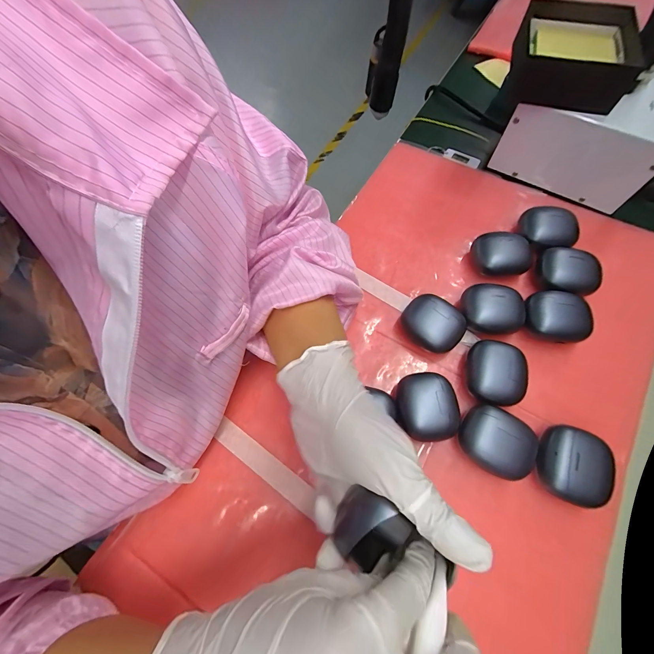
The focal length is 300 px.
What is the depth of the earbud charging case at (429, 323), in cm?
29.4
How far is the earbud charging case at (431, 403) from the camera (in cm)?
26.3
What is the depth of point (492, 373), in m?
0.257
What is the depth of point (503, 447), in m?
0.235
